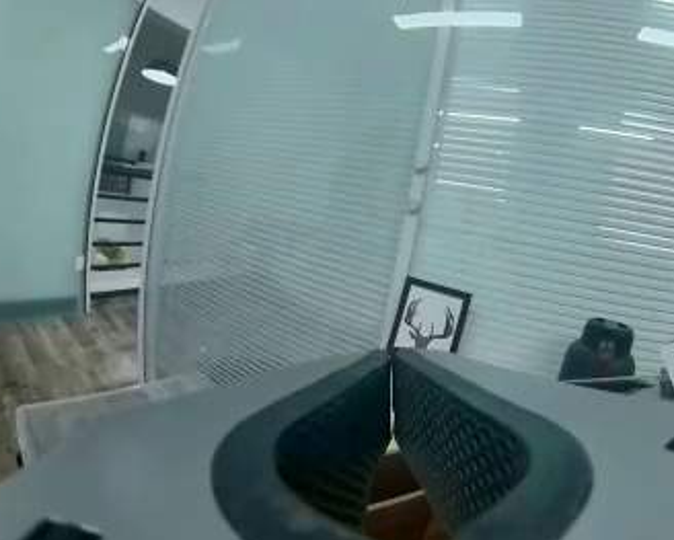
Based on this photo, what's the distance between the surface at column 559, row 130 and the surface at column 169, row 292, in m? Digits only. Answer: 1.446
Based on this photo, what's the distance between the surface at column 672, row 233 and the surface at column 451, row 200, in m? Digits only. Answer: 0.502
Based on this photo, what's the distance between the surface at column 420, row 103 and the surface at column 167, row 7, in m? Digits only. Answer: 2.194
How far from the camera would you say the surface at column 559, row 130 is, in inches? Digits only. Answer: 19.9
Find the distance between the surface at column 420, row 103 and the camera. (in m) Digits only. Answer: 0.651
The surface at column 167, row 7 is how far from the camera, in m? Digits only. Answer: 1.589
